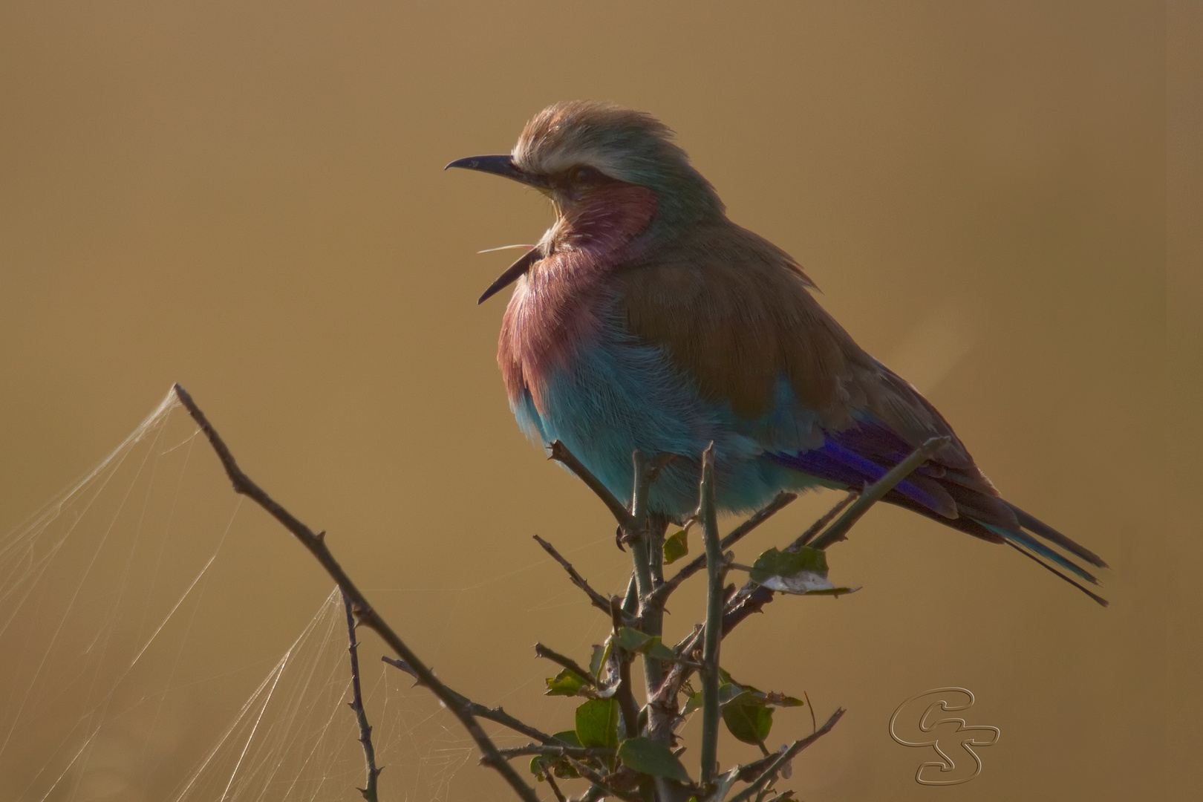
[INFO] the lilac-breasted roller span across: 0.109 meters
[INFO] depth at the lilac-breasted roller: 0.590 meters
